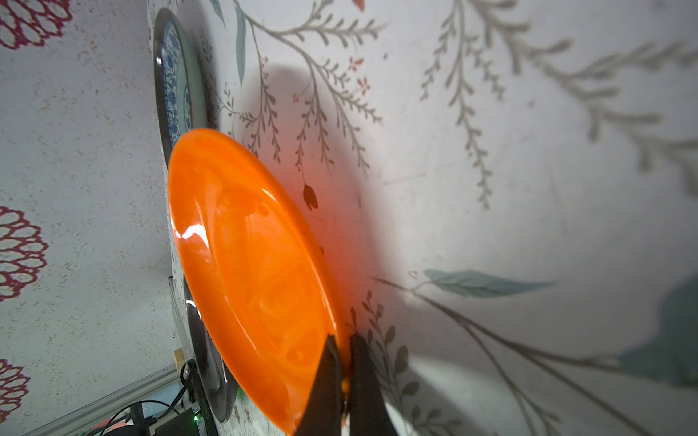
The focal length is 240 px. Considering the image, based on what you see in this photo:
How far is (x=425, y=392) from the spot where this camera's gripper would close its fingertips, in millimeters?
31

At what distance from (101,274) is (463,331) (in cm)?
69.4

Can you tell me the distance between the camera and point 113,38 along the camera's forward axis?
0.377 metres

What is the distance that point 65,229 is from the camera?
436 millimetres

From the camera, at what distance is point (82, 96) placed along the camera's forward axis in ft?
1.246

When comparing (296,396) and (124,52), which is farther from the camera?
(124,52)

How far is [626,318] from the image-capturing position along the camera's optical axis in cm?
4.3

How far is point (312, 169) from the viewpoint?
10.5 centimetres

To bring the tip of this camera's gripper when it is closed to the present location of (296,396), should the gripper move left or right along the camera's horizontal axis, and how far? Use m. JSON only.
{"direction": "left", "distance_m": 0.025}

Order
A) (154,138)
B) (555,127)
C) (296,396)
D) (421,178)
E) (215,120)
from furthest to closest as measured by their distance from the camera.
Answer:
1. (154,138)
2. (215,120)
3. (296,396)
4. (421,178)
5. (555,127)

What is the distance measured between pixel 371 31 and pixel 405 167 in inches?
1.60

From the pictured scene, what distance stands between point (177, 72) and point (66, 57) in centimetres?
28.3

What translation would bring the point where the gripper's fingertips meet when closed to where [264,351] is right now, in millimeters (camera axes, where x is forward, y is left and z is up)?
(56, 50, -30)

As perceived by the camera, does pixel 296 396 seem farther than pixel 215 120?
No

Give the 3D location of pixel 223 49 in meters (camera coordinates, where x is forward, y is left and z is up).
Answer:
(0.161, 0.082, 0.101)

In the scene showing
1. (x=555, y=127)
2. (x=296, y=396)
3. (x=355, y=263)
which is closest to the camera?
(x=555, y=127)

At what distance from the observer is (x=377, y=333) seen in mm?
89

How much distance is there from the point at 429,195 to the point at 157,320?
0.787 meters

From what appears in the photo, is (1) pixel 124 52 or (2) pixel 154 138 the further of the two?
(2) pixel 154 138

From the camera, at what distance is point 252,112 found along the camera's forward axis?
140 mm

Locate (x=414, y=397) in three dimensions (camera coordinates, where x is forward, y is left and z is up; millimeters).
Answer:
(80, -22, -57)

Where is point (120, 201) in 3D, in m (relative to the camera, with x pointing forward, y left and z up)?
(0.470, 0.438, 0.019)

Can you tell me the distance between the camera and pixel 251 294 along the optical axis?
0.151 meters

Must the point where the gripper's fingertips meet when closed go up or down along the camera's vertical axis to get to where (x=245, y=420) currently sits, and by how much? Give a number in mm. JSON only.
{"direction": "down", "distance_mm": 145}

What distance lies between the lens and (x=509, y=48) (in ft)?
0.165

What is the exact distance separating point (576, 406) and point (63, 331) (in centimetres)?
79.4

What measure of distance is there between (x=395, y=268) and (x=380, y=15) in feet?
0.237
